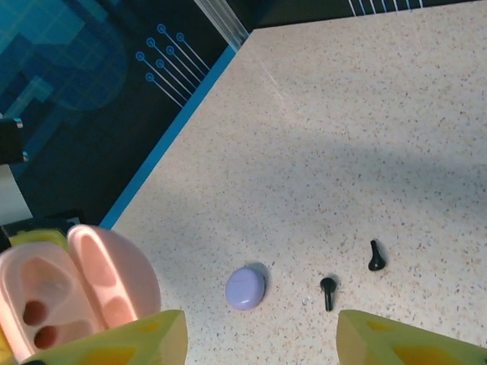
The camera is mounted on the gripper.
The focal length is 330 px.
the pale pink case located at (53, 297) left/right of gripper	left
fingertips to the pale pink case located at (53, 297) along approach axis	0.4 inches
